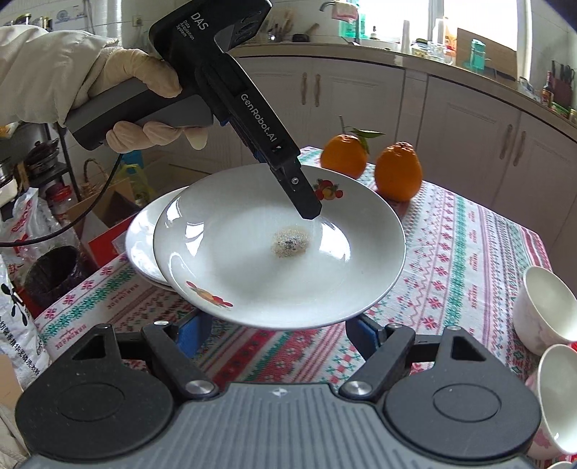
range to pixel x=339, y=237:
19 cm.
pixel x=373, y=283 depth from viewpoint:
14 cm.
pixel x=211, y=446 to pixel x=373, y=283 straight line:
13 cm.
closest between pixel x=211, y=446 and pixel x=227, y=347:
Pixel x=211, y=446.
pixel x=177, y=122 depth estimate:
18 cm.
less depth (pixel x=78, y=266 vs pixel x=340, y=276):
Pixel x=340, y=276.
